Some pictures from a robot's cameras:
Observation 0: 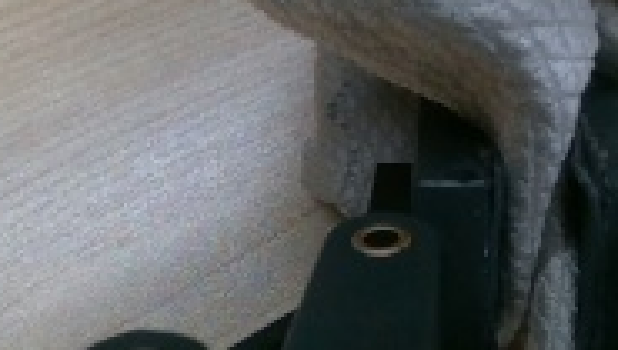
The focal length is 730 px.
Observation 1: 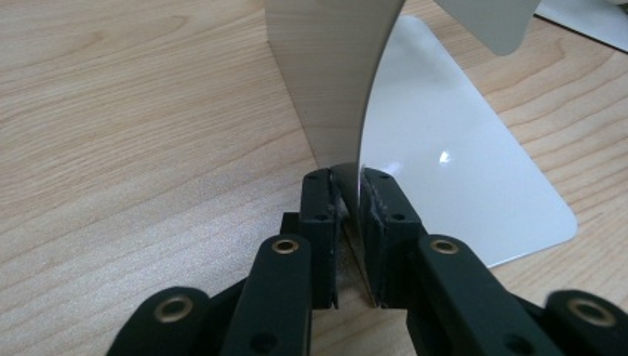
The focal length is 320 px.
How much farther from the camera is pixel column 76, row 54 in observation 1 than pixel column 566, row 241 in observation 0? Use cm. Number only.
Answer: 6.9
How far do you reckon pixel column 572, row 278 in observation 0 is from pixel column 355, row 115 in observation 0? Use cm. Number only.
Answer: 4.2
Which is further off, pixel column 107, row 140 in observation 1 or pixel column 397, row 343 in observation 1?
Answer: pixel column 107, row 140 in observation 1
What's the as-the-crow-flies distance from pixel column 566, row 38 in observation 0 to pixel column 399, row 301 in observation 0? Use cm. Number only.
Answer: 3.3
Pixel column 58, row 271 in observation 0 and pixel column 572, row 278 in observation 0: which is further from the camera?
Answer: pixel column 58, row 271 in observation 0
